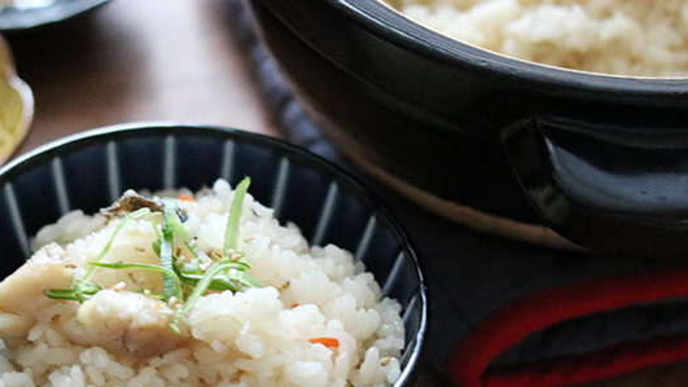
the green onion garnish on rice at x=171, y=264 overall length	49 mm
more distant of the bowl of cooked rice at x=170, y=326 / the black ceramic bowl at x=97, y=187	the black ceramic bowl
